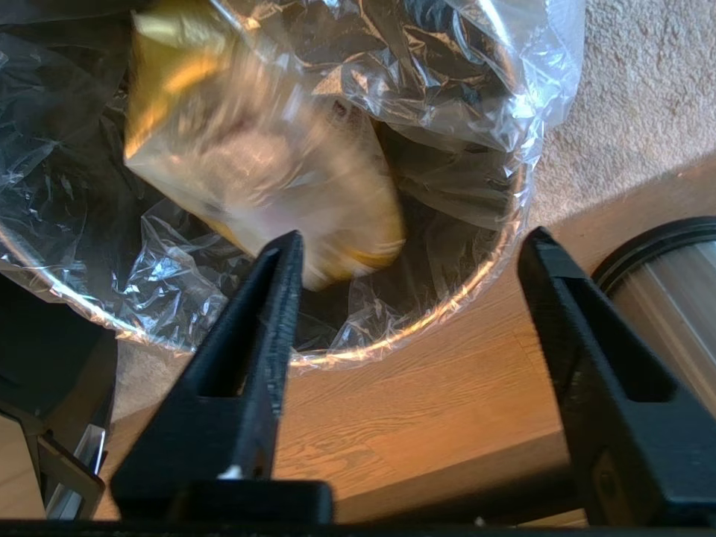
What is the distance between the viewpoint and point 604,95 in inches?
17.57

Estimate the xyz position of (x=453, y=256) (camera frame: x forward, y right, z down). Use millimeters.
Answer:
(207, 41, -5)

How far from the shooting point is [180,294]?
23.2 cm

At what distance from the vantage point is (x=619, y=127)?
0.46 m

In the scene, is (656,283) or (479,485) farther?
(479,485)

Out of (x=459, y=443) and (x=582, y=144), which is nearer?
(x=582, y=144)

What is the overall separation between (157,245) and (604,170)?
448 mm

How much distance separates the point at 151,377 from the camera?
2.291 ft

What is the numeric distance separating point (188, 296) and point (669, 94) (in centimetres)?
46.7

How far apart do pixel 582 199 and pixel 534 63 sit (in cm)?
40.8

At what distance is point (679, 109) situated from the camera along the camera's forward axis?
451 mm

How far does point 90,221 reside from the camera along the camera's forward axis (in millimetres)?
221

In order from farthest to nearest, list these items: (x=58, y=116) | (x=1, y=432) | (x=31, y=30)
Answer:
1. (x=1, y=432)
2. (x=58, y=116)
3. (x=31, y=30)

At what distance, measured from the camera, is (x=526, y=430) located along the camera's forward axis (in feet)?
2.66

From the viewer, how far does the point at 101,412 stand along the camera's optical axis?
1.849 feet

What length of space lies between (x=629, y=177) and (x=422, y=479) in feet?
2.19

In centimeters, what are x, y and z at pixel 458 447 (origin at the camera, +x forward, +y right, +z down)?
(84.3, 17.9, 31.9)
